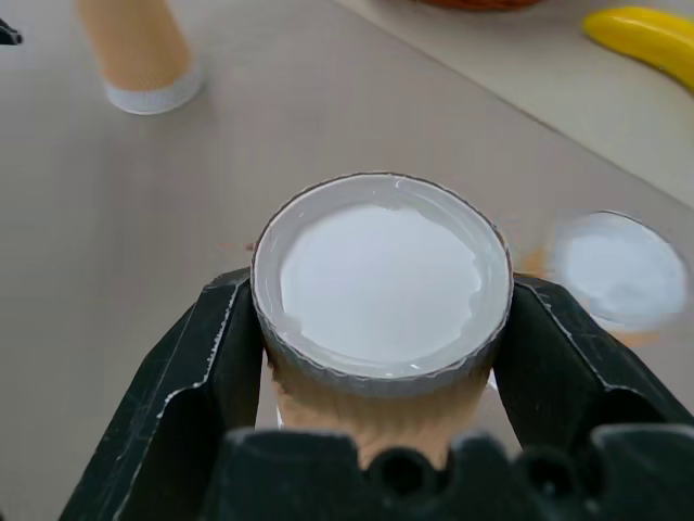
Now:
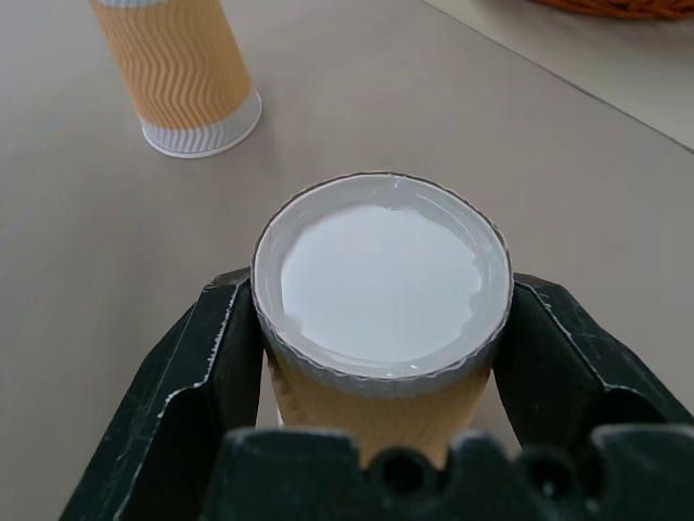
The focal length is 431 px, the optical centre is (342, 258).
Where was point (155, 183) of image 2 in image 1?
[119, 133]
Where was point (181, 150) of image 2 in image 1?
[138, 108]
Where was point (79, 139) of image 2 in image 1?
[53, 102]
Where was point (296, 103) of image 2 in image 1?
[227, 73]
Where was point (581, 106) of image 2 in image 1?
[437, 74]
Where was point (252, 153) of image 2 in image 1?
[194, 110]
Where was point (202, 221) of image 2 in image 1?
[157, 158]
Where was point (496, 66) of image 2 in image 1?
[379, 46]
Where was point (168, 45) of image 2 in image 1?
[127, 25]
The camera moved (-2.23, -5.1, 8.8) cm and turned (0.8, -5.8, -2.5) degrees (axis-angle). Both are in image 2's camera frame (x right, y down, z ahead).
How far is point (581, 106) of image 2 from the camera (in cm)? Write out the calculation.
In image 1: (437, 74)
Lens distortion: small
Without the rotation = (437, 74) rotated by (-0.8, 5.8, 2.5) degrees = (491, 81)
Disparity in x = 491 - 581 = -90 px
Pixels from centre = 491 - 342 = 149 px
Depth = (focal length * move right - pixels from centre * move ahead) / disparity = (431 * (-2.23) - 149 * 8.8) / (-90) = (-961.13 - 1311.2) / (-90) = -2272.33 / (-90) = 25.2 cm
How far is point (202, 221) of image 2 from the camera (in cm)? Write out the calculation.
In image 1: (157, 158)
Lens distortion: small
Without the rotation = (157, 158) rotated by (-0.8, 5.8, 2.5) degrees = (211, 161)
Disparity in y = 161 - 221 = -60 px
Pixels from centre = 161 - 258 = -97 px
Depth = (focal length * move down - pixels from centre * move ahead) / disparity = (431 * (-5.1) - (-97) * 8.8) / (-60) = (-2198.1 - (-853.6)) / (-60) = -1344.5 / (-60) = 22.4 cm
